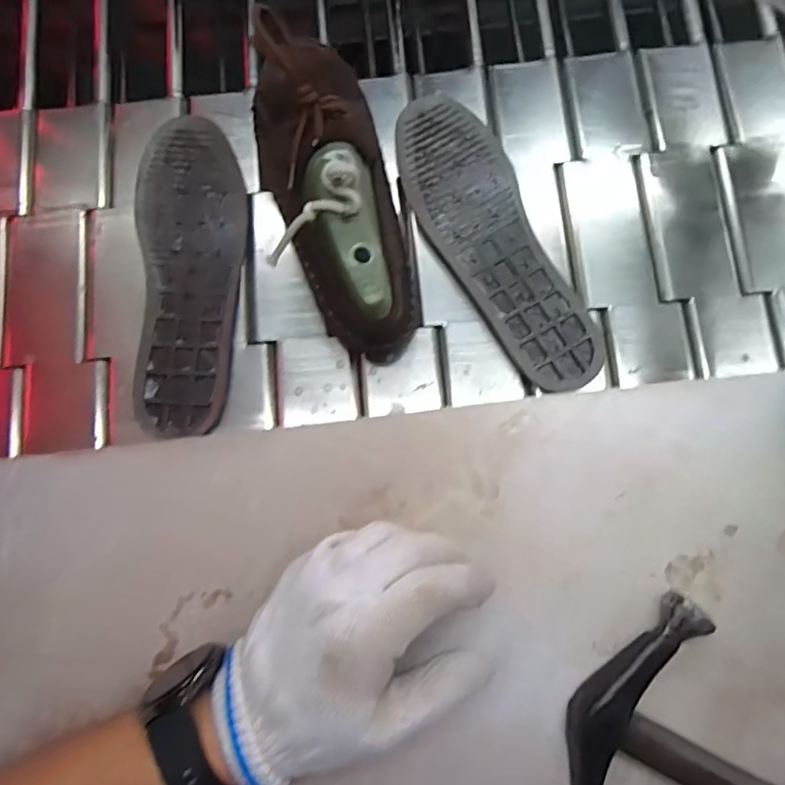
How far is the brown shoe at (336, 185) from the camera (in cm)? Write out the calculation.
Opposite edges: (275, 13), (370, 362)
True span across the line of sight ≈ 25.3 cm
Apparent span = √((370 − 275)² + (362 − 13)²) = 362 px
Focal length ≈ 540 px
Distance = focal length × true span / apparent span = 540 × 25.3 / 362 = 37.7 cm
